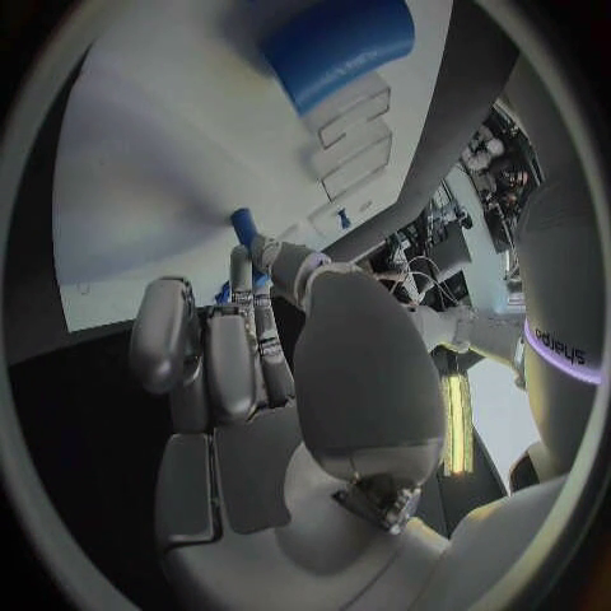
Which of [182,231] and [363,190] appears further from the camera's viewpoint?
[363,190]

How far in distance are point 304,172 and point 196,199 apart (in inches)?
3.50

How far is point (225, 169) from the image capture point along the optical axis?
9.0cm

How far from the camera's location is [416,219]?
25.58 inches

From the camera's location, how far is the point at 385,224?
440mm

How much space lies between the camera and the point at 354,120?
0.280 ft

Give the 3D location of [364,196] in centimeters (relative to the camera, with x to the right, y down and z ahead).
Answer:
(8.8, -12.1, 21.0)

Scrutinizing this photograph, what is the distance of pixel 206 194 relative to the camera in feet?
0.32

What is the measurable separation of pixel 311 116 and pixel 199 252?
0.448ft

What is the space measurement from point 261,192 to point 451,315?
1.808ft

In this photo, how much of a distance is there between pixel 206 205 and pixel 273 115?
67mm

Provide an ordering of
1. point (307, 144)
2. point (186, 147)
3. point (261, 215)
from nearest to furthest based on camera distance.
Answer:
point (186, 147) < point (307, 144) < point (261, 215)

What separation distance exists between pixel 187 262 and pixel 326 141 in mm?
153

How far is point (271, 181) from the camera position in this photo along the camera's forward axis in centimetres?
12.2

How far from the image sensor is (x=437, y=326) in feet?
1.18

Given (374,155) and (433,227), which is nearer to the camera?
(374,155)

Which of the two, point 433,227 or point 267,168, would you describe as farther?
point 433,227

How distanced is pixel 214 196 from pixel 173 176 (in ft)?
0.11

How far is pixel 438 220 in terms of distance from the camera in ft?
3.95

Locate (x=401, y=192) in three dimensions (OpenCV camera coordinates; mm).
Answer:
(197, -177, 274)

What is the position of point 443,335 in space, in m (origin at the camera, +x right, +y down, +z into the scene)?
(0.388, 0.066, 0.367)

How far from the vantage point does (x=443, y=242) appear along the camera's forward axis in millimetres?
1205

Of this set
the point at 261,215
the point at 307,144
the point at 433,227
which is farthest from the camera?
the point at 433,227
